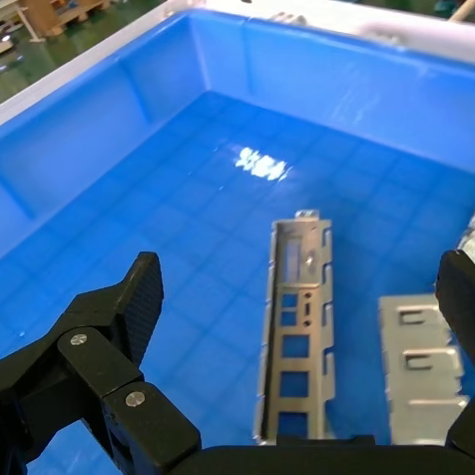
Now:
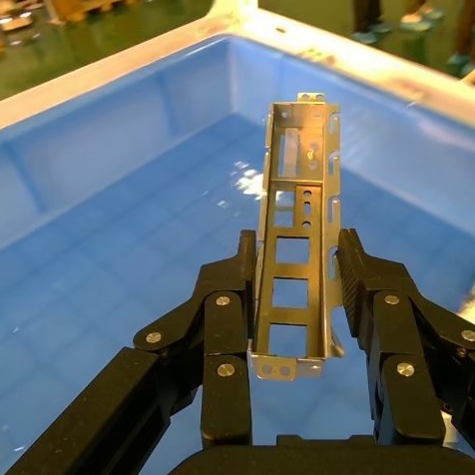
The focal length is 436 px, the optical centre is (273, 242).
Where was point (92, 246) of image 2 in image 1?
[85, 244]
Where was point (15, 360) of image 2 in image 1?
hidden
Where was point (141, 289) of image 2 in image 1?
hidden
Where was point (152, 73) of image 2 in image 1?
[116, 62]
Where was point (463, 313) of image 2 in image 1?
[461, 249]
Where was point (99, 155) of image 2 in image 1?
[78, 153]
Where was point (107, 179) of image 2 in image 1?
[91, 176]
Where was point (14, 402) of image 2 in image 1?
hidden
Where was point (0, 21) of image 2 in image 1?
out of view
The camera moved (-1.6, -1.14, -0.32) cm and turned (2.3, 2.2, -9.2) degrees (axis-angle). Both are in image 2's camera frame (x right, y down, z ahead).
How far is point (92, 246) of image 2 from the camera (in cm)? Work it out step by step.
In image 1: (85, 244)
Lens distortion: small
Corrected for the turn = (85, 244) rotated by (-2.3, -2.2, 9.2) degrees = (66, 230)
Shift in x = 66 − 92 = -26 px
Pixels from centre = 66 − 273 = -207 px
Depth = (focal length × move right − pixels from centre × move ahead) / shift = (436 × (-1.6) − (-207) × (-0.32)) / (-26) = (-697.6 − 66.24) / (-26) = -763.84 / (-26) = 29.4 cm
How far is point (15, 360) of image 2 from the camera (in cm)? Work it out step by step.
In image 1: hidden, so can't triangulate
Depth ≈ 24.0 cm
